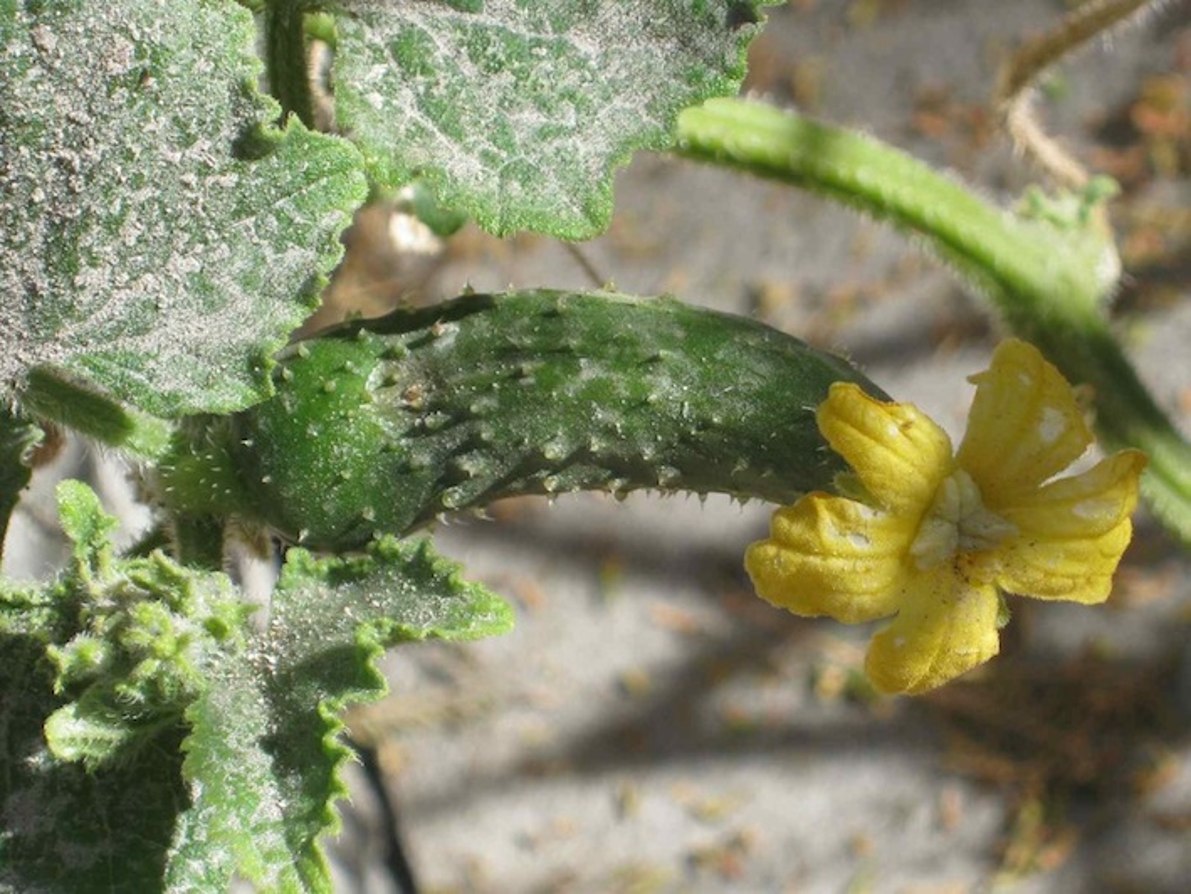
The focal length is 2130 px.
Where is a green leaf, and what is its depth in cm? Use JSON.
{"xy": [301, 708], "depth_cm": 20.4}
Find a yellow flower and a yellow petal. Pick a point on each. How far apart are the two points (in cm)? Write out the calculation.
Yellow flower: pixel (951, 521), depth ≈ 20.7 cm
Yellow petal: pixel (832, 560), depth ≈ 20.1 cm
Offset across the image ≈ 1.3 cm
Depth offset = 20.7 − 20.1 = 0.6 cm
Distance = √(offset across the image² + depth offset²) = √(1.3² + 0.6²) = 1.4 cm
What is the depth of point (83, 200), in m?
0.197
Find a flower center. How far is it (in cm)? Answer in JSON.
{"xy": [958, 525], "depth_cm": 20.7}
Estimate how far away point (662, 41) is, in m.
0.209
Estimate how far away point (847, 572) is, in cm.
20.1
